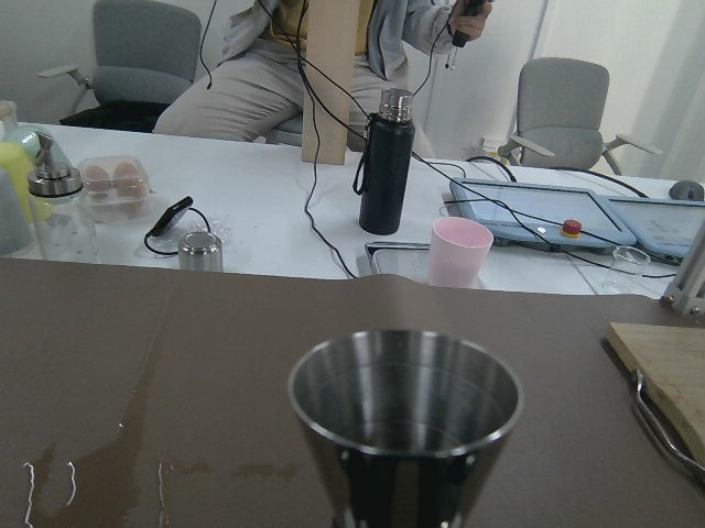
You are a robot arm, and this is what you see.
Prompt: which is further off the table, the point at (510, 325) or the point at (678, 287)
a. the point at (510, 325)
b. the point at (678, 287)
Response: b. the point at (678, 287)

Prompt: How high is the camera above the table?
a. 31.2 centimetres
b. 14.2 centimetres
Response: a. 31.2 centimetres

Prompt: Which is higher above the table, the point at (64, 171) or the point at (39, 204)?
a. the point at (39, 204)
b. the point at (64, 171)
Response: b. the point at (64, 171)

